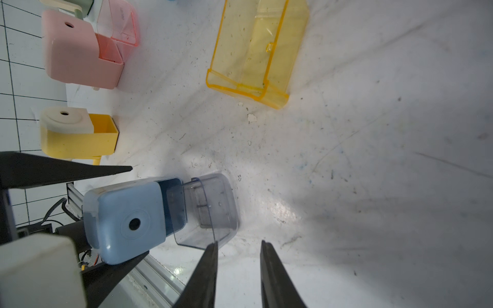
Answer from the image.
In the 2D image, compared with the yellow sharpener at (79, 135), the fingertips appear lower.
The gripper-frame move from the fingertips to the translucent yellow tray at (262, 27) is 1 inch to the right, 4 inches up and 4 inches forward.
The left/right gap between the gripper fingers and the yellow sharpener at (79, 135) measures 9 inches to the left.
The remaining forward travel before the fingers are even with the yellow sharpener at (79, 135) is 7 inches.
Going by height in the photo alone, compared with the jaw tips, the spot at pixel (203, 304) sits lower.
